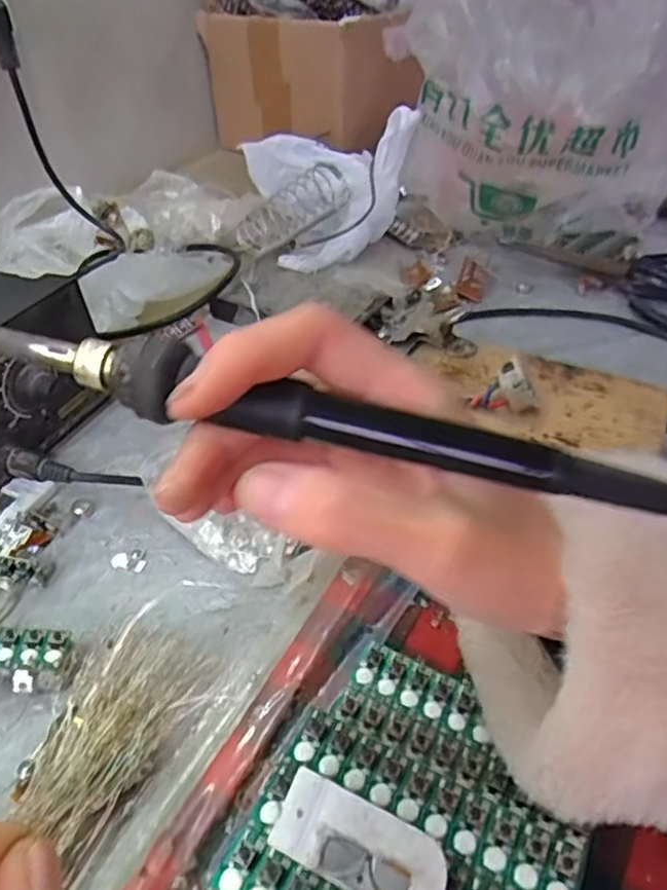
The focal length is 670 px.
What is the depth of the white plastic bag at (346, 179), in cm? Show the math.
Edge pixels: (244, 159), (420, 115)
Real span ≈ 15.2 cm
Apparent span = √((420 − 244)² + (159 − 115)²) = 181 px
Depth = focal length × real span ÷ apparent span = 670 × 15.2 ÷ 181 = 56.3 cm
